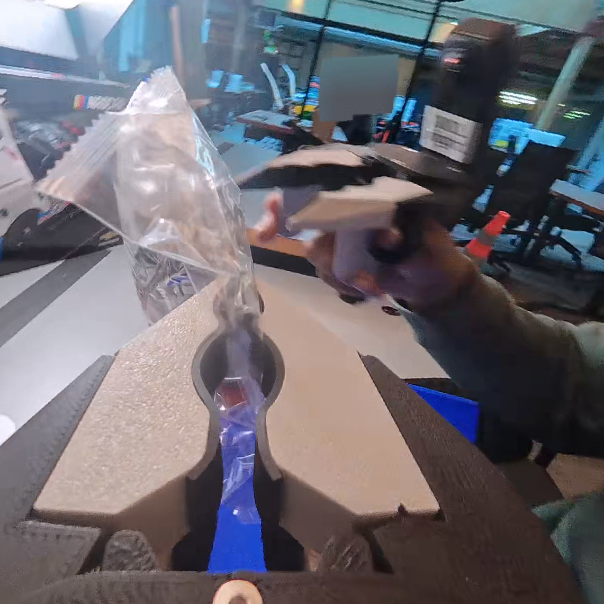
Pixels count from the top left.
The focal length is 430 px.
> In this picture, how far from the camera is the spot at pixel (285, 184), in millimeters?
278 millimeters
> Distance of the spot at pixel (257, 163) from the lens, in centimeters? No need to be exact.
152 centimeters
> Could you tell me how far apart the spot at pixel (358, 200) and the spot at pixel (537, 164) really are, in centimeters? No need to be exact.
368 centimeters
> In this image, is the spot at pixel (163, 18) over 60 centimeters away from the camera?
Yep
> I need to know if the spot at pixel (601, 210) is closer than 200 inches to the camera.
Yep
